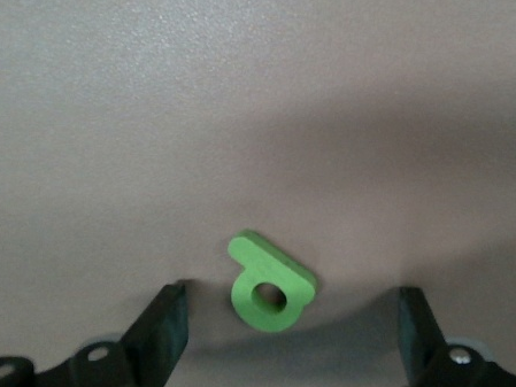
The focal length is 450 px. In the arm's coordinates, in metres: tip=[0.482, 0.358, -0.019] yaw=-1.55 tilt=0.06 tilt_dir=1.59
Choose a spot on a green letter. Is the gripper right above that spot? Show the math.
Green letter: pixel (268, 281)
Going straight down, the gripper lands at: (296, 303)
Error right in the picture ≈ -0.008 m
Error up in the picture ≈ 0.014 m
Picture right, in the arm's axes = (cos(yaw), sin(yaw)) = (cos(-1.55), sin(-1.55)) = (0.021, -1.000)
Picture up, in the arm's axes = (-sin(yaw), cos(yaw)) = (1.000, 0.021)
Move = error right × picture right + error up × picture up = -0.008 × (0.021, -1.000) + 0.014 × (1.000, 0.021) = (0.014, 0.008) m
New position = tip + move = (0.482, 0.358) + (0.014, 0.008) = (0.496, 0.366) m
Length of the move = √(0.014² + 0.008²) = 0.016 m
Lined up (within 0.02 m)? 0.016 < 0.02, so yes
